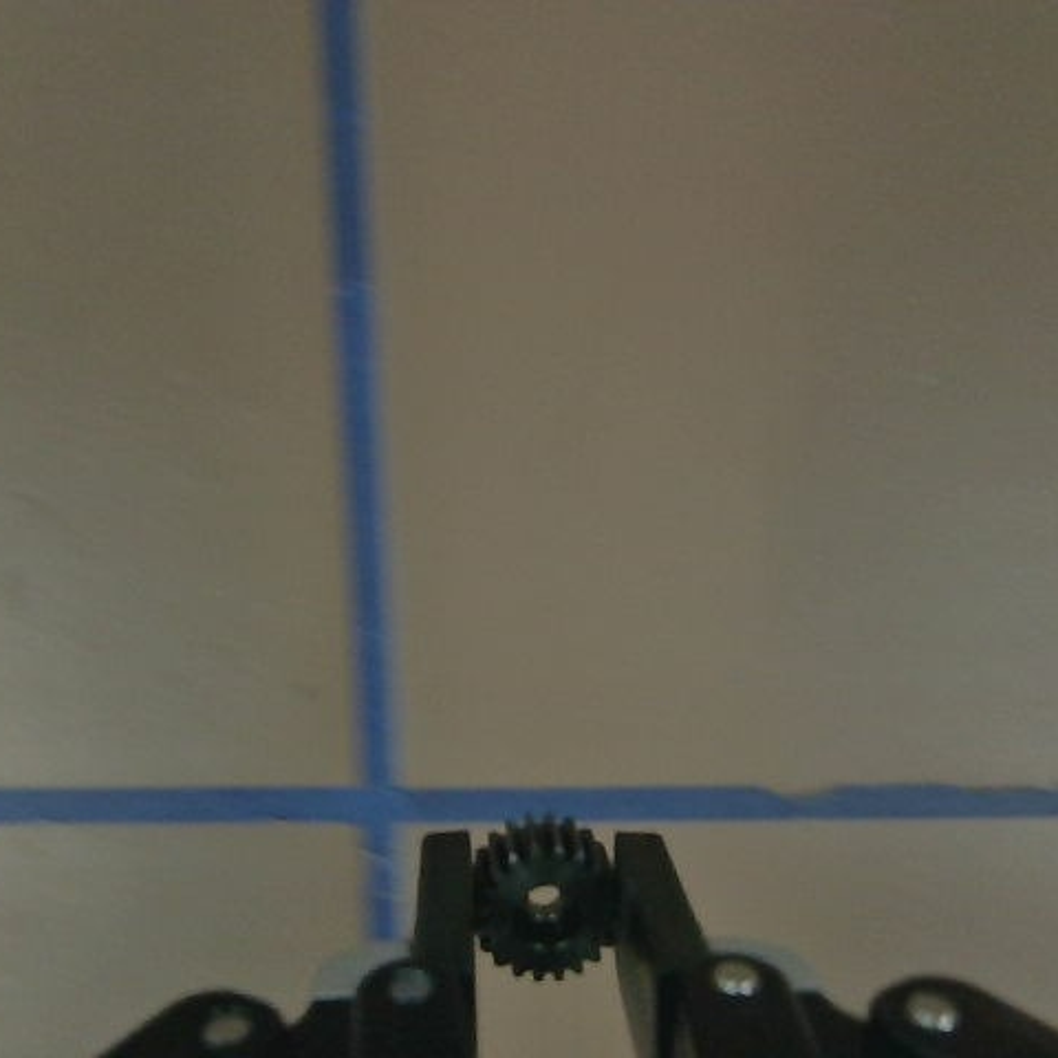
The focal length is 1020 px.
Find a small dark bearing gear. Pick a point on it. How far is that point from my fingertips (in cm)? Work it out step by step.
Where the fingertips would meet: at (543, 900), depth: about 16.0 cm
Small dark bearing gear: at (543, 887), depth: about 15.1 cm
Forward = object depth - fingertip depth = 15.1 - 16.0 = -0.9 cm
Right of the fingertips: about -0.1 cm
Down from the fingertips: about -0.5 cm
Total distance = sqrt(forward^2 + right^2 + down^2) = sqrt((-0.9)^2 + (-0.1)^2 + (-0.5)^2) = 1.0 cm
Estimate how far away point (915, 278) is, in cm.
26.5
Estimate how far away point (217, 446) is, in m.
0.267
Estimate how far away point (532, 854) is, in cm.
15.0
